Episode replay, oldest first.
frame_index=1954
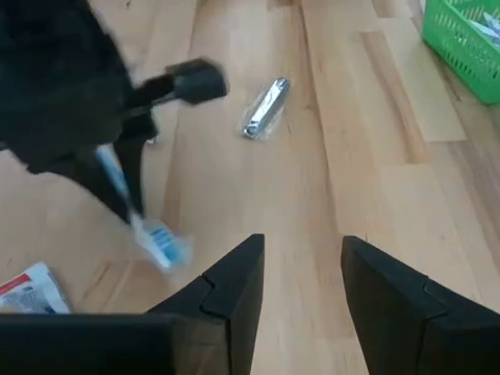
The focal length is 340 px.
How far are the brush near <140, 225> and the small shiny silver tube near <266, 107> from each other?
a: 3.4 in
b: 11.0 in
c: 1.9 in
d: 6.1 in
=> d
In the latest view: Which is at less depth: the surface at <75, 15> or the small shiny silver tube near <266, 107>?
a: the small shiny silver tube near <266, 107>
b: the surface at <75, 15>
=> b
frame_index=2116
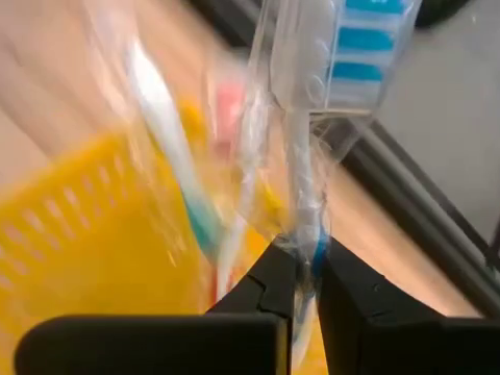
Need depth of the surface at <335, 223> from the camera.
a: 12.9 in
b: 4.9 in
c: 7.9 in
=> c
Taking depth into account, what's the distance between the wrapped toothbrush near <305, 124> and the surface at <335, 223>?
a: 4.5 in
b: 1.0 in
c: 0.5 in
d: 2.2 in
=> a
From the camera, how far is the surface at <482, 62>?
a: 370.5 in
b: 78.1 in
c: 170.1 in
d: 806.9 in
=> b
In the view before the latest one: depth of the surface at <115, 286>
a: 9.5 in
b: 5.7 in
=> a
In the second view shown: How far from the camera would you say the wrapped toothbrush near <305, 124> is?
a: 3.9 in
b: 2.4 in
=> a
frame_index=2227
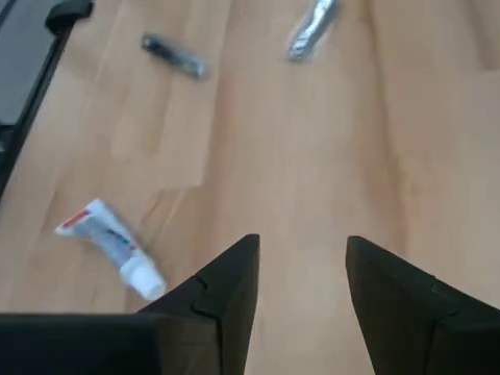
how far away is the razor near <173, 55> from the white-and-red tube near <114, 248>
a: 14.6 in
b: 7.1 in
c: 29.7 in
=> b
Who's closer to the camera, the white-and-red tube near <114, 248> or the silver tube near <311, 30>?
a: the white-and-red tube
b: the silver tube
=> a
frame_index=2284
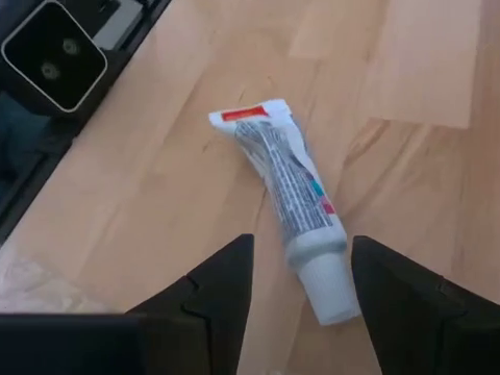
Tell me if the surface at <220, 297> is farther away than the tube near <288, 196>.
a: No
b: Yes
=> a
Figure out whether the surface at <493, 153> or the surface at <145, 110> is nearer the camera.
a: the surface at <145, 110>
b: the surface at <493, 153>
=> b
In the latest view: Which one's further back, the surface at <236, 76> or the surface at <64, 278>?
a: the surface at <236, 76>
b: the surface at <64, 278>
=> a
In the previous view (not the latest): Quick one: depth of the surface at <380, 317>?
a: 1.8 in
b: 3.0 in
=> b
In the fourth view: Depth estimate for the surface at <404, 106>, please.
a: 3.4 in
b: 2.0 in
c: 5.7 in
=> c
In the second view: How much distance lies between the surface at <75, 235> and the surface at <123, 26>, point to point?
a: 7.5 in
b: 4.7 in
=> b
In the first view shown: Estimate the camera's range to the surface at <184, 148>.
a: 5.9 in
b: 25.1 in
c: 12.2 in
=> c
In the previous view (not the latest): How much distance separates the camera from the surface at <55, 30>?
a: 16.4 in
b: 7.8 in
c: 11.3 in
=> a
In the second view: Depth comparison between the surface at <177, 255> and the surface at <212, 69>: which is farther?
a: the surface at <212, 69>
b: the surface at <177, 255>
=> a
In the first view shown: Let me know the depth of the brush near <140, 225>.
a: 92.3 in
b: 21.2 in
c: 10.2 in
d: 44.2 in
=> c
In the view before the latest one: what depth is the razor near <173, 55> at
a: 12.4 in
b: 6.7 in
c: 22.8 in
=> a
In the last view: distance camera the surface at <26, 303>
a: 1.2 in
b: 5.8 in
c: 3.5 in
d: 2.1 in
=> b
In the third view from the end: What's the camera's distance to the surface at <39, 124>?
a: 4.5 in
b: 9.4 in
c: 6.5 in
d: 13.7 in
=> c
